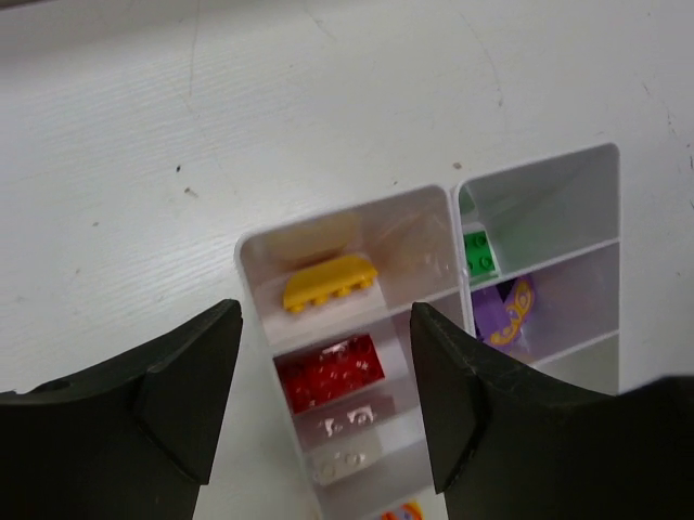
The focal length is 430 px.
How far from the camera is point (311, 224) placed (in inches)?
7.15

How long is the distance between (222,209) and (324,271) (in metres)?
0.088

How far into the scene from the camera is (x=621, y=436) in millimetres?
43

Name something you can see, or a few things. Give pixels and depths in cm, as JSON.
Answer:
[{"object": "green brick", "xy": [480, 252], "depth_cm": 31.7}, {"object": "yellow brick", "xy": [329, 284], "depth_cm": 27.5}, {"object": "red brick", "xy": [331, 372], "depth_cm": 27.1}]

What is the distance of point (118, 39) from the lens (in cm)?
30.9

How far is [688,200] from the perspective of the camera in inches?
14.93

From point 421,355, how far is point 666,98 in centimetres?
43.0

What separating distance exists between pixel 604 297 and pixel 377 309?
14.0 cm

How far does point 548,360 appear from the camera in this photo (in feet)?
0.754

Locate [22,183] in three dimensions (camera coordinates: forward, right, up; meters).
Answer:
(0.279, -0.210, 0.054)

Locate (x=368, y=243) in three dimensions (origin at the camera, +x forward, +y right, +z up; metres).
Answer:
(0.269, 0.018, 0.013)

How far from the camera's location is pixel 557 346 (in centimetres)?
25.2

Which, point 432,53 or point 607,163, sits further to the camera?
point 432,53

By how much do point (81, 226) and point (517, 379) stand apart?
0.957ft

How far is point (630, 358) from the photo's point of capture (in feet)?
1.119

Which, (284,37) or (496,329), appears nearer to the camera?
(496,329)

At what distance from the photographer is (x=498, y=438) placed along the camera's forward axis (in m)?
0.068

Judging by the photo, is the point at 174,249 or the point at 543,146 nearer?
the point at 174,249
